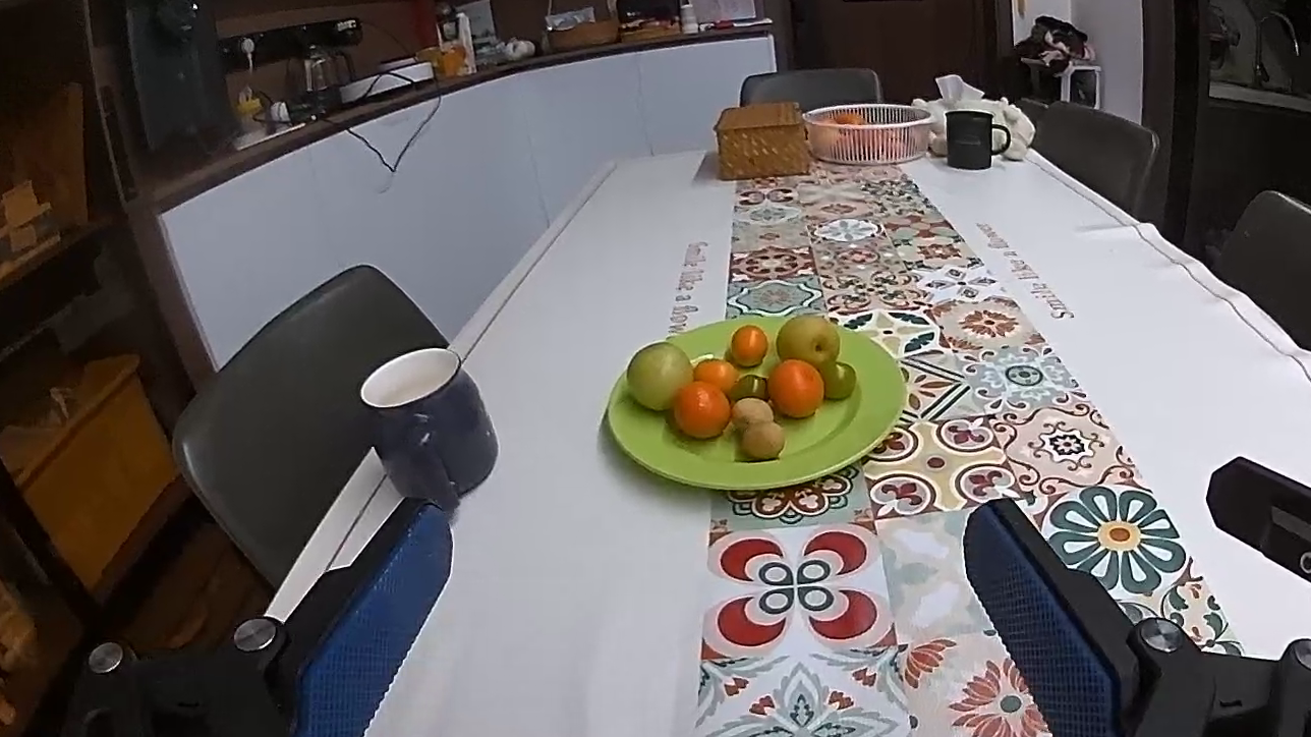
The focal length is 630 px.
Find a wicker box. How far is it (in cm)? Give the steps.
Pixel: (762, 140)
Endpoints: (717, 144), (806, 137)
Span in pixels = √((806 − 717)² + (144 − 137)²) = 89 px
Actual span ≈ 15.3 cm
Distance from the camera = focal length × actual span ÷ span in pixels = 630 × 15.3 ÷ 89 = 108.3 cm
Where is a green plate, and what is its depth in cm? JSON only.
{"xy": [853, 426], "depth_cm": 41.8}
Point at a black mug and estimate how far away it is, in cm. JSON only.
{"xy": [971, 131], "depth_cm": 98.1}
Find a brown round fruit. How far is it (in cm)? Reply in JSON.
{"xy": [762, 440], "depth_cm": 40.3}
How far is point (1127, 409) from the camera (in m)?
0.398
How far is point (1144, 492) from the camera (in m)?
0.323
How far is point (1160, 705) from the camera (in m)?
0.050
